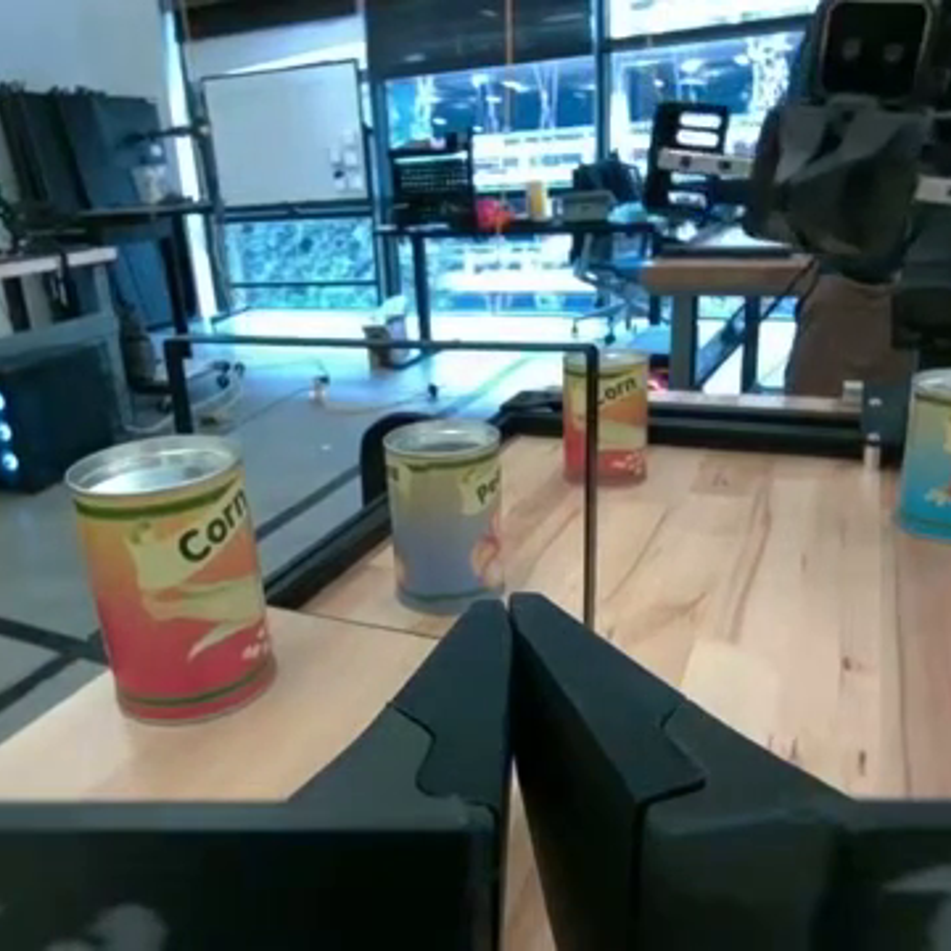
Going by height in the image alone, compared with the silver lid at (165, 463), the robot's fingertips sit lower.
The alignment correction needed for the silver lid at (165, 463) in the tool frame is 5 inches to the left and 2 inches down.
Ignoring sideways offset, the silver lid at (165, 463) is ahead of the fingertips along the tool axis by 9 inches.
